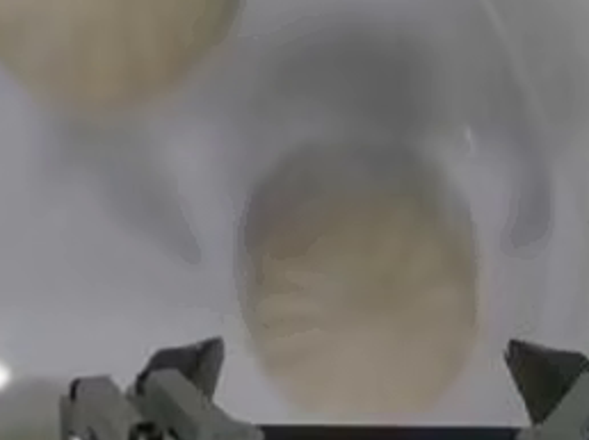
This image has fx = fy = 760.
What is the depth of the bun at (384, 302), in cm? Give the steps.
True span ≈ 7.6 cm
Edge pixels: (249, 302), (473, 302)
Span in pixels = 473 - 249 = 224 px
Distance = focal length * true span / span in pixels = 760 * 7.6 / 224 = 25.8 cm
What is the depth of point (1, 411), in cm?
24.6
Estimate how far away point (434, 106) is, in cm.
27.8
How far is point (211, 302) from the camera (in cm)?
26.2
